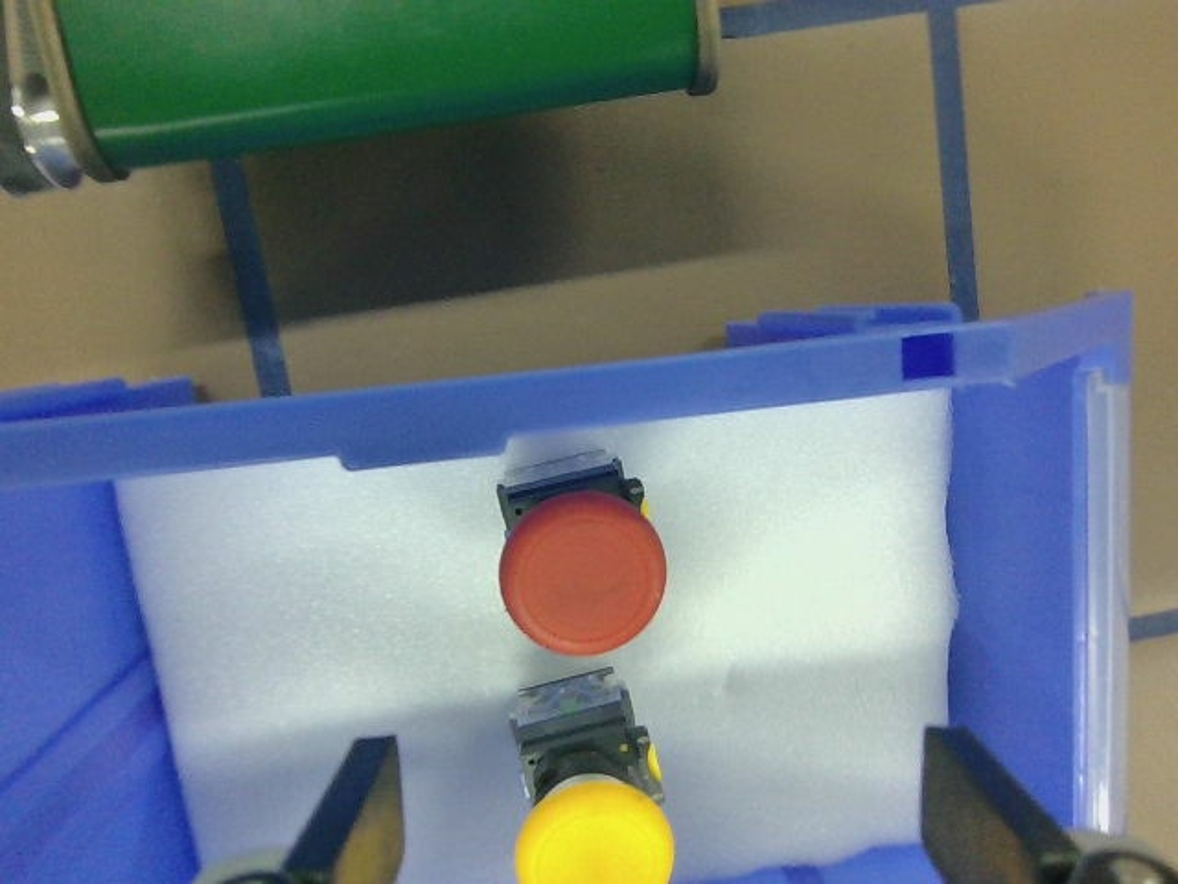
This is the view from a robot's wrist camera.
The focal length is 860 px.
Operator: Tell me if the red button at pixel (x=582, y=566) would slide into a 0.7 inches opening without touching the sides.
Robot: no
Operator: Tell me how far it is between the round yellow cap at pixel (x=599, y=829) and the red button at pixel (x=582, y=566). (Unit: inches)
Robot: ~2.5 inches
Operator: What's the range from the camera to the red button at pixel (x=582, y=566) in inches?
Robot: ~7.6 inches
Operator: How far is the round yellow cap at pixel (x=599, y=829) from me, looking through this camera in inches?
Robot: ~7.9 inches
